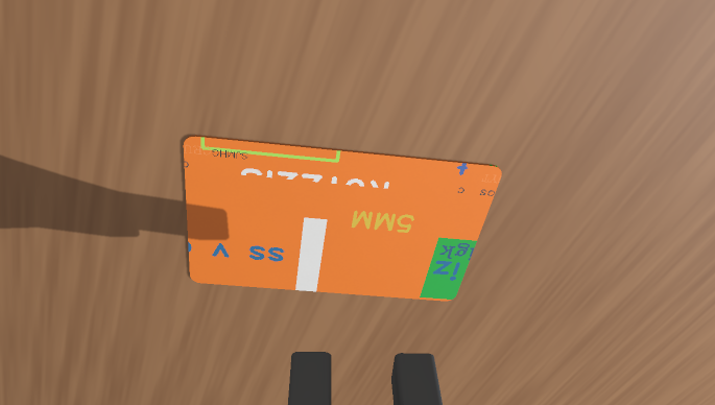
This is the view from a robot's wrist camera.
Q: Is the spot at (546, 322) farther from the camera than the spot at (306, 208), or is it the other way around?
A: the spot at (546, 322)
Q: What's the distance to the card near (332, 218) from the camera position in cm?
A: 15.8 cm
Q: What distance separates the spot at (74, 243) from the camera in cm?
A: 16.0 cm
Q: i need the depth for the spot at (447, 142)
(Unit: cm)
A: 14.5 cm
Q: Between the spot at (132, 68) and the spot at (653, 221), which is further from where the shot was taken?
A: the spot at (653, 221)
Q: Q: distance between the spot at (306, 208) and the card near (332, 218) in cm?
A: 0.8 cm
Q: does the spot at (199, 37) sit further than 6 cm away from the lens
A: yes
